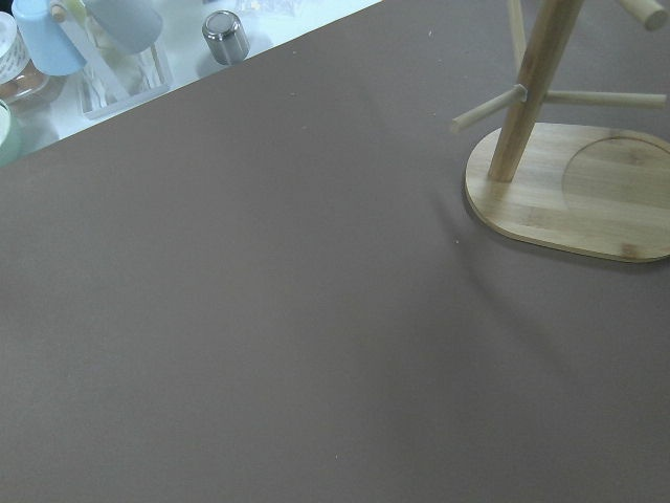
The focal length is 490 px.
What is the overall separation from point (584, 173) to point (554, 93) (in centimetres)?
13.7

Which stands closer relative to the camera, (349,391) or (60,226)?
(349,391)

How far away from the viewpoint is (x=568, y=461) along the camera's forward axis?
0.384 m

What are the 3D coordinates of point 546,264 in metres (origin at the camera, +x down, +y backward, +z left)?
(0.009, -0.447, -0.194)

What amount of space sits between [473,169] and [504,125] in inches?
3.04

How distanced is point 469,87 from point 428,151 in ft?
0.305

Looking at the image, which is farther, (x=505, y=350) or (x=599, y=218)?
(x=599, y=218)

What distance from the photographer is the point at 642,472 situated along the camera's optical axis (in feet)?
1.230

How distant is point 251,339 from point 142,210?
7.63 inches

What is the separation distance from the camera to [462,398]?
411mm

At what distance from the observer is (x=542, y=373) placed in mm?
411

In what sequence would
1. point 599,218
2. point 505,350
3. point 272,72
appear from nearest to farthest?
point 505,350, point 599,218, point 272,72

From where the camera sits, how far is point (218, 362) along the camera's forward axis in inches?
17.70

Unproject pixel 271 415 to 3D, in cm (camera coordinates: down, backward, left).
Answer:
(14.1, -42.5, 5.6)

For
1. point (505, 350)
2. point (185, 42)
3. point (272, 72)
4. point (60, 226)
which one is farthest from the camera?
point (185, 42)

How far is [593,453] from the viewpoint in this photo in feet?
1.260

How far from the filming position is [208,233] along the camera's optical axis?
50.3 cm

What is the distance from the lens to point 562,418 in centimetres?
39.7

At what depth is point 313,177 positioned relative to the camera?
513 mm

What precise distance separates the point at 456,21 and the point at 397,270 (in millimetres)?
320

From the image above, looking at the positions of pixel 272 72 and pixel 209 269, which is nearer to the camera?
pixel 209 269

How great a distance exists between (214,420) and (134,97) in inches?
20.09

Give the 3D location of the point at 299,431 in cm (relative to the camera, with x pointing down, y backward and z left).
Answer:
(15.1, -41.7, 3.0)
